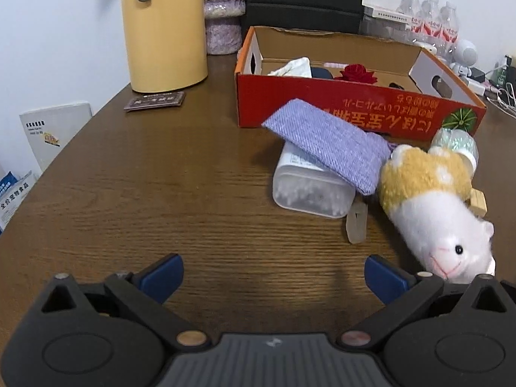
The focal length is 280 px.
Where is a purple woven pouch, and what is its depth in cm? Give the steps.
Position in the image: (327, 144)
Endpoints: (279, 107), (380, 170)
Apparent size = sqrt((380 - 279)^2 + (170 - 107)^2) = 119 px
True size ≈ 9.4 cm
Depth = focal length * true size / apparent size = 280 * 9.4 / 119 = 22.1 cm
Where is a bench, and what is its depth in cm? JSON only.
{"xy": [161, 189], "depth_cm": 23.8}
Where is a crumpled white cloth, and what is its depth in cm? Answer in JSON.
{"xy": [293, 66], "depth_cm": 37.0}
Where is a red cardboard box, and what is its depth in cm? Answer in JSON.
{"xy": [349, 103], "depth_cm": 29.2}
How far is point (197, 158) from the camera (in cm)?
27.5
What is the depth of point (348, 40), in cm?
43.5
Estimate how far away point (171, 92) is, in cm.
40.7
